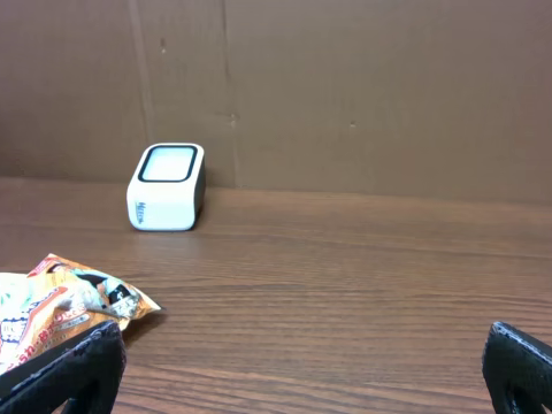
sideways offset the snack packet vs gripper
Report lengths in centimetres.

About 23.3 centimeters to the left, I think.

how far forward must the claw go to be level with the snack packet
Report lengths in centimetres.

16.0 centimeters forward.

